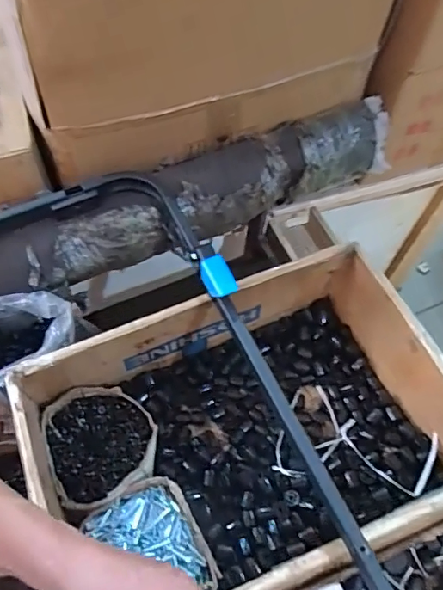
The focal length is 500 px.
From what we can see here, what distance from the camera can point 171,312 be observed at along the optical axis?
666mm

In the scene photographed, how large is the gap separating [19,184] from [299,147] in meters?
0.441

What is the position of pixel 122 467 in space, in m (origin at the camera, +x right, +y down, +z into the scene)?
(-0.139, 0.236, 0.667)

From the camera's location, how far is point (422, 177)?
1.074 metres

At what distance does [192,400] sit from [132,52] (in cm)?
50.0

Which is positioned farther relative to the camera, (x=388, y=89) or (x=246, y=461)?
(x=388, y=89)

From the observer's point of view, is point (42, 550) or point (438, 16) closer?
point (42, 550)

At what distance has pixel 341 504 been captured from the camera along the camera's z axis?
532 millimetres

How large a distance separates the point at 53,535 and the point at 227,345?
474 millimetres

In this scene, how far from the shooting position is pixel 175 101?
713 millimetres

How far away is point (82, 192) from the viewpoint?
712mm

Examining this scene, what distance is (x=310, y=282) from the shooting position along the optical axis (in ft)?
2.554

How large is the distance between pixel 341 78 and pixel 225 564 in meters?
0.725

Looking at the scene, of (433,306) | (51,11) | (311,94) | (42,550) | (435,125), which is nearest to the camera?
(42,550)

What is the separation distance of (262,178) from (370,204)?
0.475 meters

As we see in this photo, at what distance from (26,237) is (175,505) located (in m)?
0.428

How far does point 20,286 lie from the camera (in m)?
0.716

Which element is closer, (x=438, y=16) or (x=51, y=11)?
(x=51, y=11)

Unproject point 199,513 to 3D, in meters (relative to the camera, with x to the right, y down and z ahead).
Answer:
(-0.035, 0.297, 0.675)

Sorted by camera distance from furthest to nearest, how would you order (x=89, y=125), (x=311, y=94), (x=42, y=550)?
(x=311, y=94) → (x=89, y=125) → (x=42, y=550)

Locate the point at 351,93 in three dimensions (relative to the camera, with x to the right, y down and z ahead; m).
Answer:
(0.202, -0.324, 0.834)

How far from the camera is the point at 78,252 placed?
0.721 m

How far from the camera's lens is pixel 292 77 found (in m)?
0.762
